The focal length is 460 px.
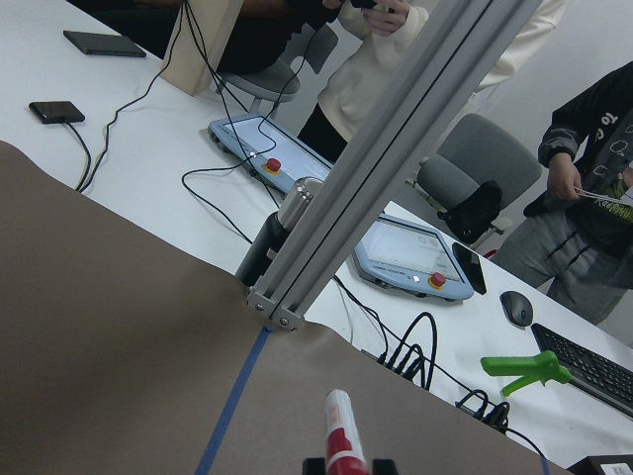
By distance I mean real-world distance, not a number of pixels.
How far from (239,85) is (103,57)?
483mm

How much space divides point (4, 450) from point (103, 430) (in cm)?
6.5

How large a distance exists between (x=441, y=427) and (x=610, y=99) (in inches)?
48.26

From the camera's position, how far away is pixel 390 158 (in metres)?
0.412

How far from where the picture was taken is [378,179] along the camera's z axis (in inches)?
16.65

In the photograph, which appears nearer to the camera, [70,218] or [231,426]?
[231,426]

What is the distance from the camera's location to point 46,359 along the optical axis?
37.3 centimetres

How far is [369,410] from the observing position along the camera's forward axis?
505 millimetres

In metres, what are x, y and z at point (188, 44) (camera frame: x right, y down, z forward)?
(-0.282, -0.430, 1.010)

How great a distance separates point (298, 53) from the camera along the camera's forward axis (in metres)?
1.542

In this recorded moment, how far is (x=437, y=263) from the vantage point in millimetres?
1004

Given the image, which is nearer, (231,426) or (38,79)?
(231,426)

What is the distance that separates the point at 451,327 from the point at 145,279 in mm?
631

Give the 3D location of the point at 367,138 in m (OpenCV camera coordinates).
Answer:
(0.045, -0.090, 0.408)

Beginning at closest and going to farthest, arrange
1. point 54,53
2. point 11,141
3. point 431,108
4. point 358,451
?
point 358,451 → point 431,108 → point 11,141 → point 54,53

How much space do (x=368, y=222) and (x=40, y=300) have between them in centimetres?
30.7

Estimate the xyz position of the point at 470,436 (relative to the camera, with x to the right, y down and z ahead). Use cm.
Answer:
(18.5, 23.8, 55.2)

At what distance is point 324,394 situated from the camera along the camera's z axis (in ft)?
1.608

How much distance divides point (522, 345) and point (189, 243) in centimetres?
73.6

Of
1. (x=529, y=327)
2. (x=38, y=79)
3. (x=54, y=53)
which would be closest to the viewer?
(x=38, y=79)

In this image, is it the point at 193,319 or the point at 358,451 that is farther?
the point at 193,319

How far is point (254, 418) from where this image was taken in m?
0.429

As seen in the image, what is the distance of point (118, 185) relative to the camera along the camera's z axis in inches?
28.80
